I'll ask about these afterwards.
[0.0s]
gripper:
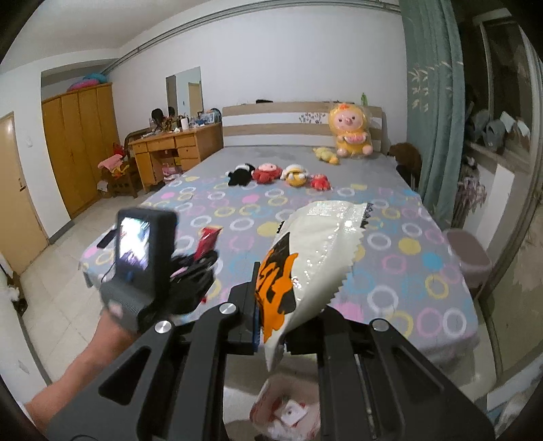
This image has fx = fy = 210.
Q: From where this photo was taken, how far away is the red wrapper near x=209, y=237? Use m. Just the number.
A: 0.30
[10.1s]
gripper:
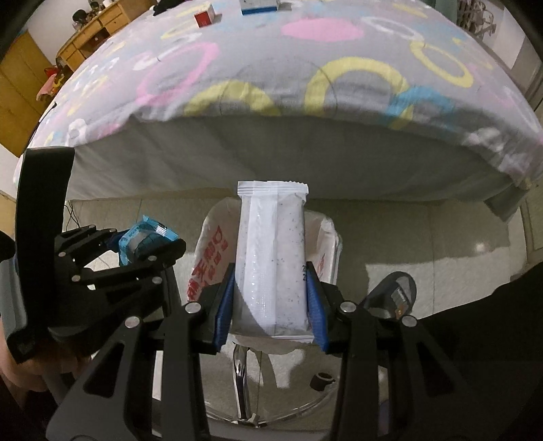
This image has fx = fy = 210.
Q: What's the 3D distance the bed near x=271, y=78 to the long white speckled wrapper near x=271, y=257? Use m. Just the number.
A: 0.15
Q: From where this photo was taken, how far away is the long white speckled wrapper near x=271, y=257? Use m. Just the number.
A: 0.11
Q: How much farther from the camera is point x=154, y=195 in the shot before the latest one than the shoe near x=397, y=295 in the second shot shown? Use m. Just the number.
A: 0.91
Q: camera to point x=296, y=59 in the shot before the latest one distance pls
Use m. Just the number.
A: 1.75
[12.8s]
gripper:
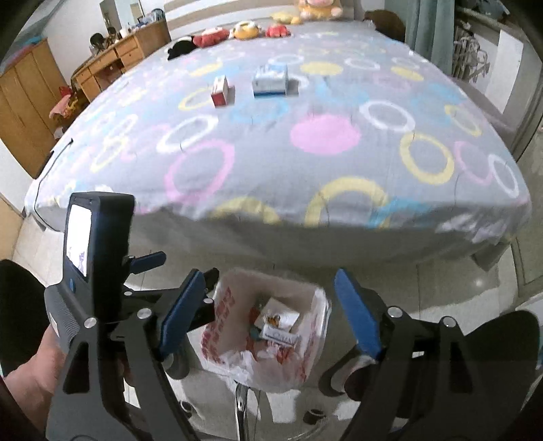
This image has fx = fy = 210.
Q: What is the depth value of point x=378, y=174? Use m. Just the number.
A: 0.23
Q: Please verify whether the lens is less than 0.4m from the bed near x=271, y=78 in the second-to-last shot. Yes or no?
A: Yes
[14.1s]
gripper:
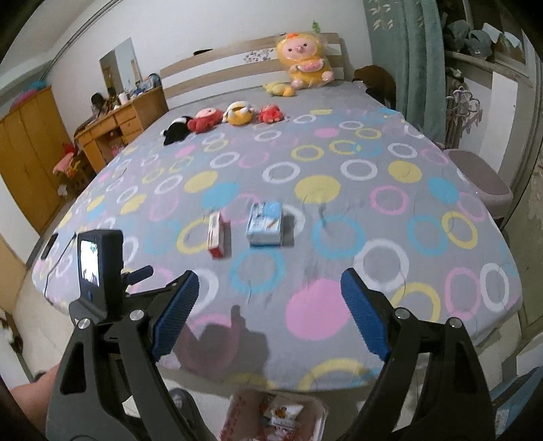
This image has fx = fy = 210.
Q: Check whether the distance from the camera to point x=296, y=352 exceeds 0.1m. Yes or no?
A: Yes
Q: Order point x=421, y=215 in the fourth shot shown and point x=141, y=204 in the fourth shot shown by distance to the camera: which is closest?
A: point x=421, y=215 in the fourth shot shown
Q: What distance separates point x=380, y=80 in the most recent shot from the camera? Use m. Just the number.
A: 1.14
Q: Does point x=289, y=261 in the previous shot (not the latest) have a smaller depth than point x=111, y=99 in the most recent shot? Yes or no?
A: Yes
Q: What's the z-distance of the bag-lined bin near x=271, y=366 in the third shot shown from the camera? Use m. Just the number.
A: 0.36
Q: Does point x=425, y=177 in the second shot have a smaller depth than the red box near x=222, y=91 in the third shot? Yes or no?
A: Yes
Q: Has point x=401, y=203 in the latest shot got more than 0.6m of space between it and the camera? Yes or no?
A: No
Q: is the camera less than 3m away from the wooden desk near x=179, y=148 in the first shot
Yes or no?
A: Yes
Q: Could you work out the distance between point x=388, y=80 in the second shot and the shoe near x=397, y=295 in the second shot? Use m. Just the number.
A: 0.44
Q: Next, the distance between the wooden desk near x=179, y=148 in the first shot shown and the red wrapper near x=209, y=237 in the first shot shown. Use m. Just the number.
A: 2.15
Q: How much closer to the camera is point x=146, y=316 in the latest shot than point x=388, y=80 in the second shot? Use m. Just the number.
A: 0.07
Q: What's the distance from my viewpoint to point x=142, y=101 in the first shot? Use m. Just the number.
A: 2.43
